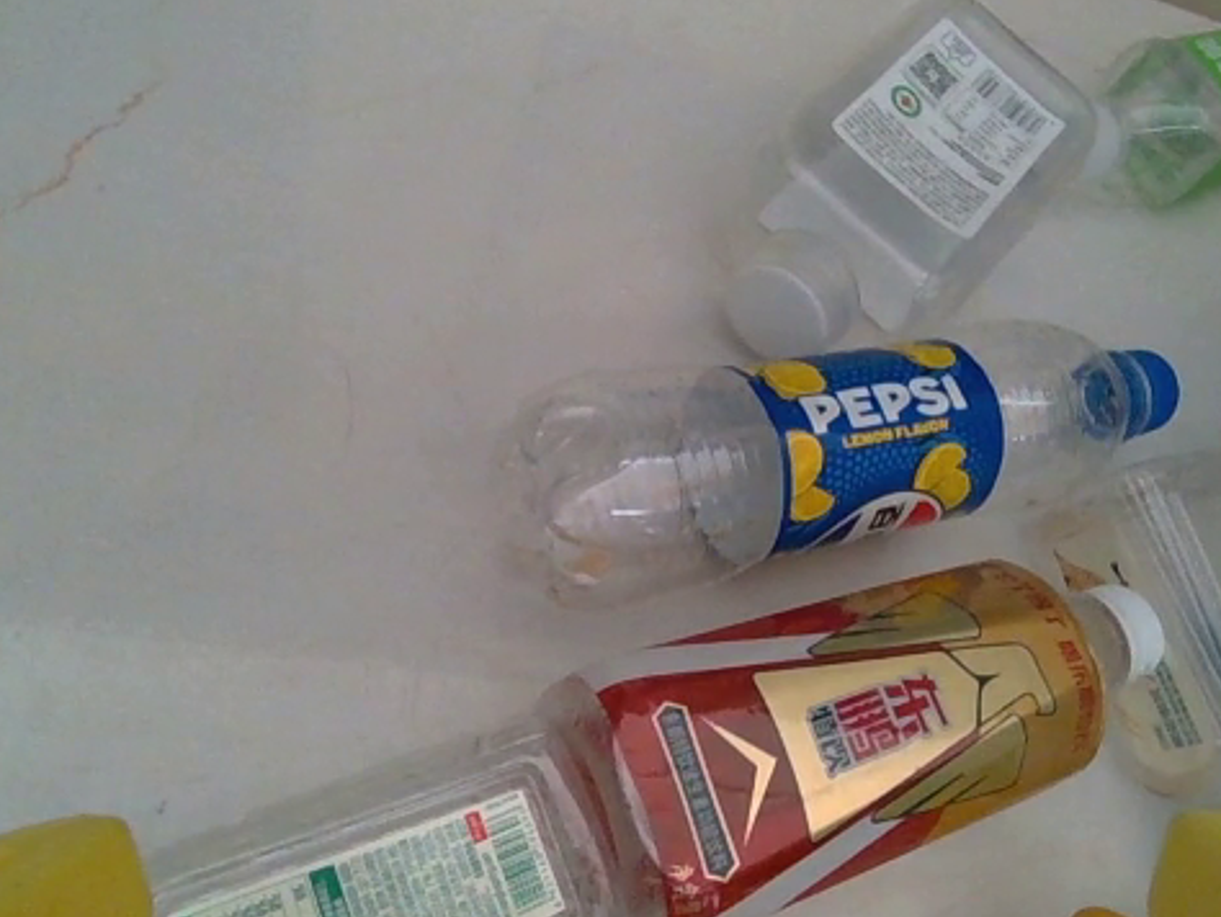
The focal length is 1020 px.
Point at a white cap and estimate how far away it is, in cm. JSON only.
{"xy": [794, 302], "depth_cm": 31.2}
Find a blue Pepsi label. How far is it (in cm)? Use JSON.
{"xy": [892, 431], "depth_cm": 28.1}
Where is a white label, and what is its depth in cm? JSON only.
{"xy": [944, 127], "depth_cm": 35.0}
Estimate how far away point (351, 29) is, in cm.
35.2
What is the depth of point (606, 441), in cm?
25.8
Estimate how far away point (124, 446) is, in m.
0.274
